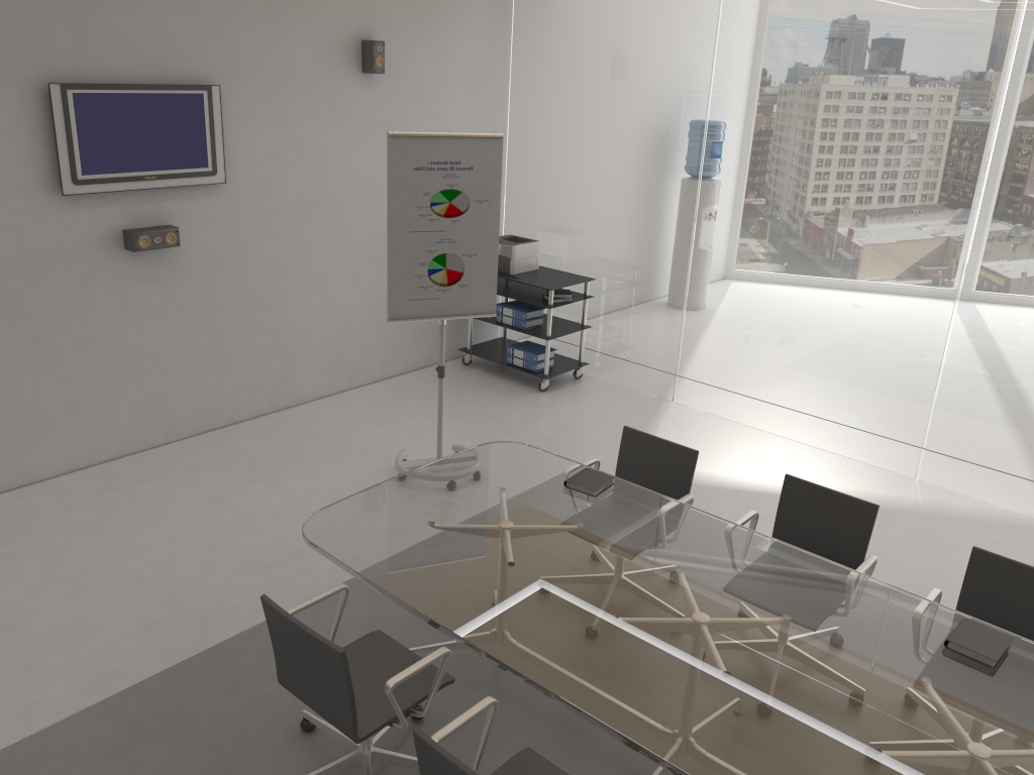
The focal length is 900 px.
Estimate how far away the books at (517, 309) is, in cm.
728.9
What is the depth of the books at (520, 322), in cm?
731.3
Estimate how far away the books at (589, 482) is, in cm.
399.5
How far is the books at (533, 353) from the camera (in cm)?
730.2
